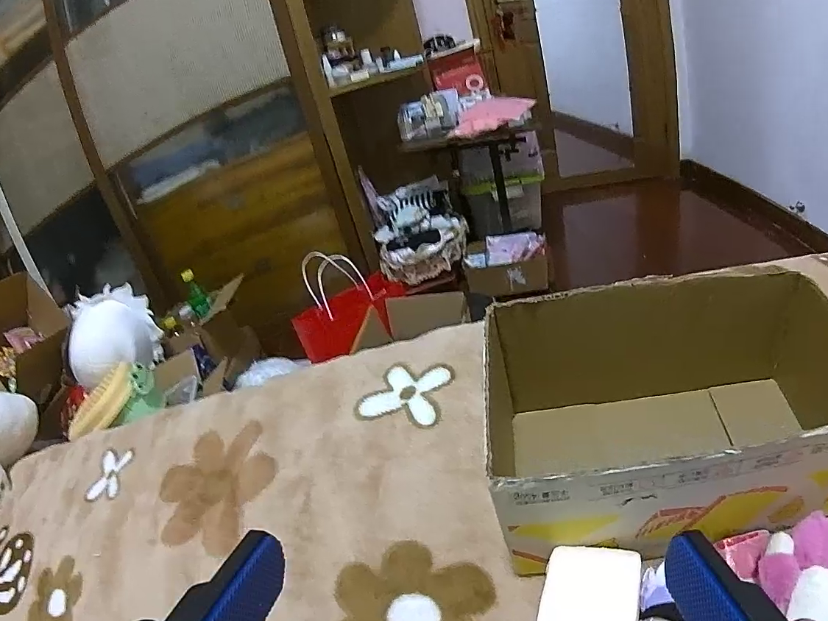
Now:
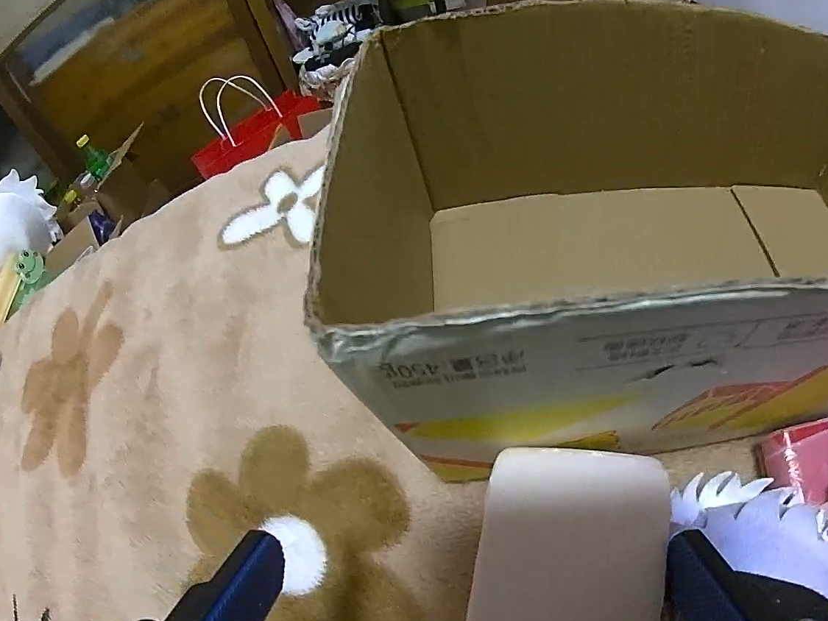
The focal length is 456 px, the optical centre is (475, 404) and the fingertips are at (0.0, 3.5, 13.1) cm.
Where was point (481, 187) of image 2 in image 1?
[546, 400]
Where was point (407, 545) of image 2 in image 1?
[494, 610]
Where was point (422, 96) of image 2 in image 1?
[515, 347]
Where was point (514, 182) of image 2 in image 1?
[566, 396]
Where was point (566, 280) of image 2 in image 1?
[602, 456]
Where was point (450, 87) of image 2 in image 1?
[531, 342]
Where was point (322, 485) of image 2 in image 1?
[440, 576]
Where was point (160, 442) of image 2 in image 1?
[313, 542]
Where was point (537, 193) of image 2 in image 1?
[581, 403]
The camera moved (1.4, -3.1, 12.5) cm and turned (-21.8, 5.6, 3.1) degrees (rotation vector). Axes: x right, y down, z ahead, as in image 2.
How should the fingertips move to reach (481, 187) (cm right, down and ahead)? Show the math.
In image 1: (546, 400)
Lens distortion: too large to triangulate
Estimated depth: about 20.5 cm
Right of the camera: about 0.3 cm
Down from the camera: about -10.6 cm
Offset = (right, down, depth) - fingertips = (0.3, -10.6, 20.5) - (0.0, 3.5, 13.1) = (0.3, -14.1, 7.4) cm
Would the fingertips close on that exact spot? no
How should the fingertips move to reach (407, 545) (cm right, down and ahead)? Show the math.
In image 1: (494, 610)
Lens distortion: too large to triangulate
Estimated depth: about 16.4 cm
Right of the camera: about -2.6 cm
Down from the camera: about 5.3 cm
Offset = (right, down, depth) - fingertips = (-2.6, 5.3, 16.4) - (0.0, 3.5, 13.1) = (-2.6, 1.8, 3.3) cm
Would the fingertips close on that exact spot? no
